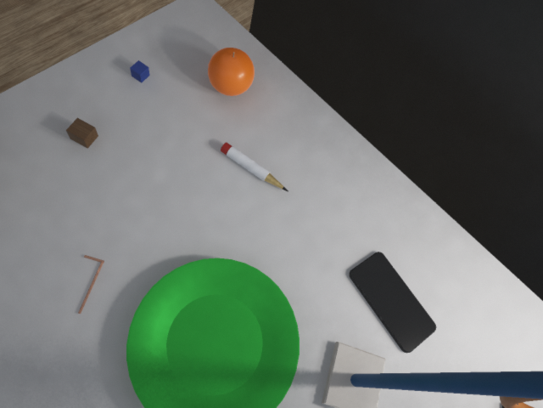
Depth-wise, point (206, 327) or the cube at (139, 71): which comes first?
point (206, 327)
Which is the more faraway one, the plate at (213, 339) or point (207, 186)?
point (207, 186)
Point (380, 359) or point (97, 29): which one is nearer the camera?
point (380, 359)
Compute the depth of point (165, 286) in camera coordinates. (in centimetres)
59.1
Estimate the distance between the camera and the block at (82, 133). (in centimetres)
65.2
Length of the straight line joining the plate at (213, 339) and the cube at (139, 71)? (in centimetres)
46.9
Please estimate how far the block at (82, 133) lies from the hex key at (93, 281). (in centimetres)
23.6
